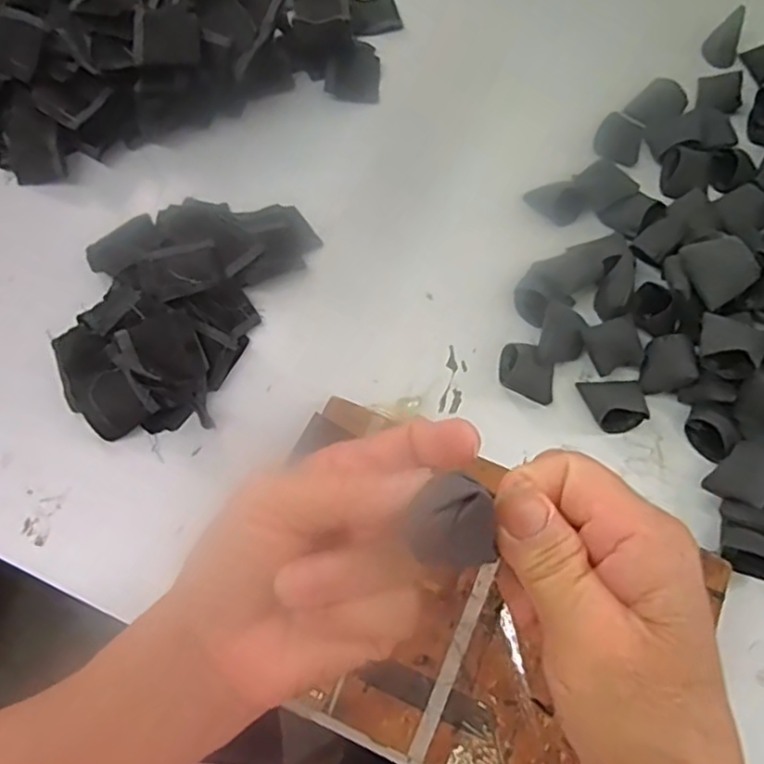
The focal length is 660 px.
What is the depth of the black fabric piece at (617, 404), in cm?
44.4
